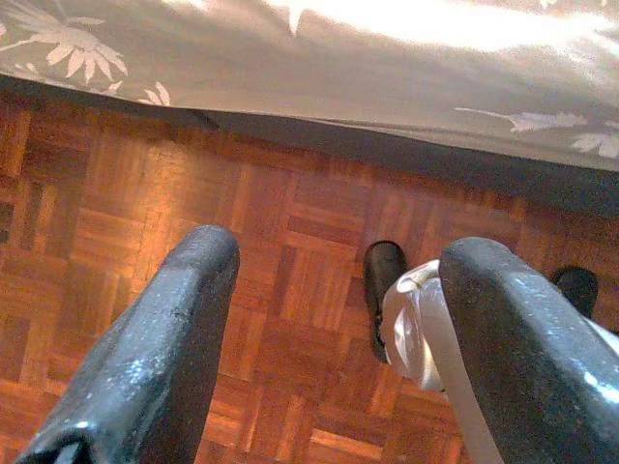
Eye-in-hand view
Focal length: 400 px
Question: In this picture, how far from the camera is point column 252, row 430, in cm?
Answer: 71.7 cm

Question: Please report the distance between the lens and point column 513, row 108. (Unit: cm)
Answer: 28.8 cm

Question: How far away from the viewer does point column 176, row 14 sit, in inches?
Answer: 10.7 in

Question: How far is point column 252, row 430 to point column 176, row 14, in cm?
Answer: 69.0 cm

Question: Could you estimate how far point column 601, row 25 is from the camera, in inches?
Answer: 8.9 in

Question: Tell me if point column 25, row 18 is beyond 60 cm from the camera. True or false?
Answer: false

